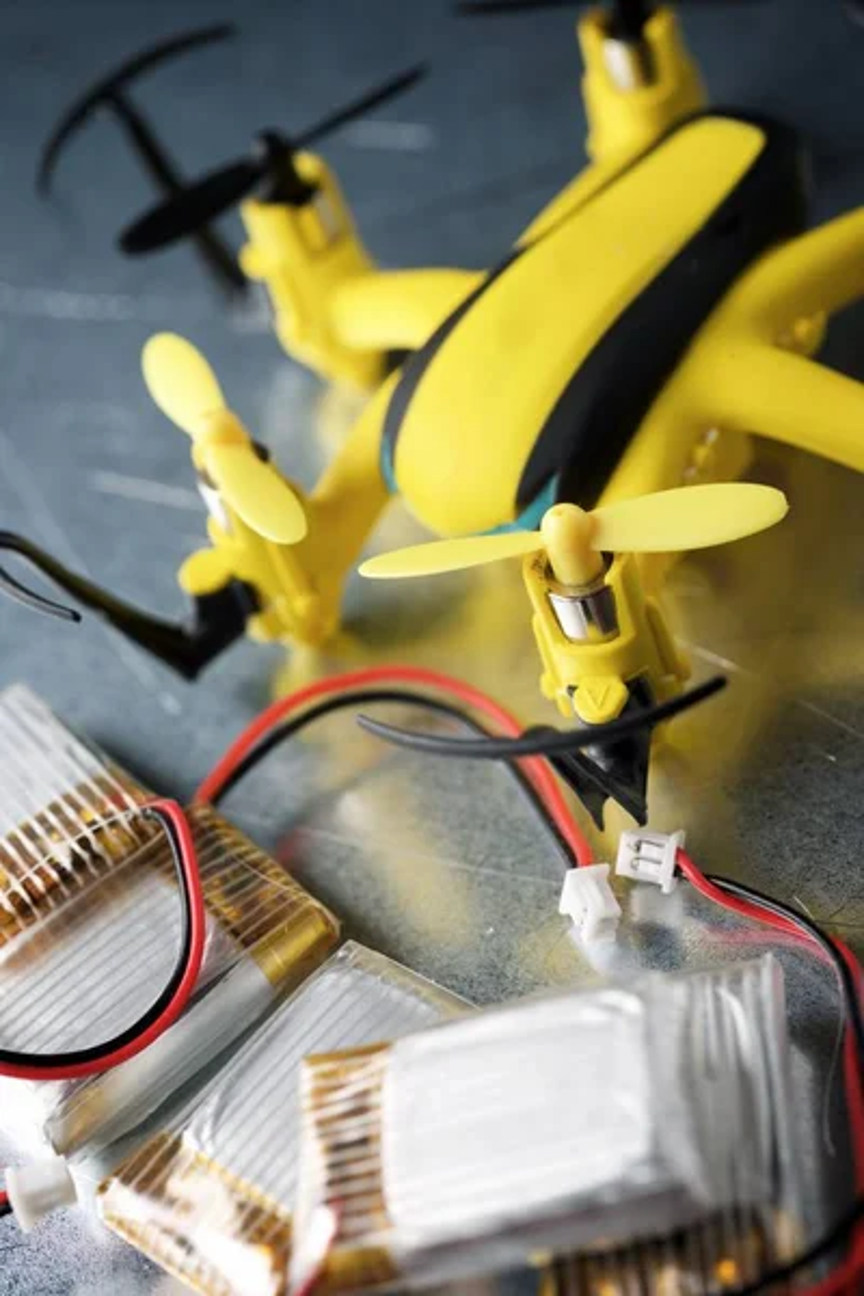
The actual length of the battery wrap foil at (554, 1137) is close to 1.2 in.
The maximum extent of the yellow propeller at (608, 534) is roughly 1.2 in.
The actual length of the black propeller at (253, 173) is close to 1.2 in.
The breadth of the yellow propeller at (608, 534) is about 0.2 in.
The battery wrap foil at (554, 1137) is approximately 0.7 in in width.
Width-wise, the black propeller at (253, 173) comes in at 0.2 in.
In terms of distance to the camera, between the black propeller at (253, 173) and the yellow propeller at (608, 534) the larger belongs to the black propeller.
